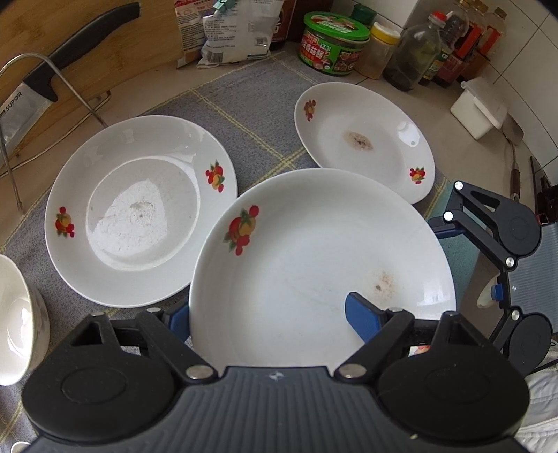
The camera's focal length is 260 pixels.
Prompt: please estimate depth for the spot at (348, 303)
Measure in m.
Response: 0.142

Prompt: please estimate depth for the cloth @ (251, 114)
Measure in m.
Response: 0.280

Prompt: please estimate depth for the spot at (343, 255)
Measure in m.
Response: 0.167

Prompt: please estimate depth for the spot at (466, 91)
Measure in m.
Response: 0.337

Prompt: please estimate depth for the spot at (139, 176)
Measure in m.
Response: 0.220

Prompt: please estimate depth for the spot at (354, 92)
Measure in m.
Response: 0.295

